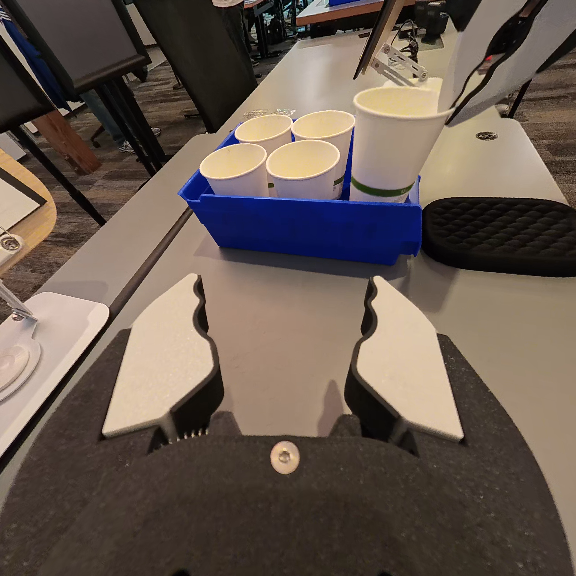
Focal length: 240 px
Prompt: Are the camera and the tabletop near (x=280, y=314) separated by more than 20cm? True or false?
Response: True.

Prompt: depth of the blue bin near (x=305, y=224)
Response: 28.8cm.

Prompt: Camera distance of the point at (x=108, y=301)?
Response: 35.2cm.

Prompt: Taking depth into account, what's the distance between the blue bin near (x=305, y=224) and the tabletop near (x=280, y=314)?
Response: 11.3cm.

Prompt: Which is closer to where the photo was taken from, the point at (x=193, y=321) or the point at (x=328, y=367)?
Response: The point at (x=193, y=321).

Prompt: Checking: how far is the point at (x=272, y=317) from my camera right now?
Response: 29.5cm.

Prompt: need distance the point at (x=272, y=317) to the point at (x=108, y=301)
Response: 24.9cm.

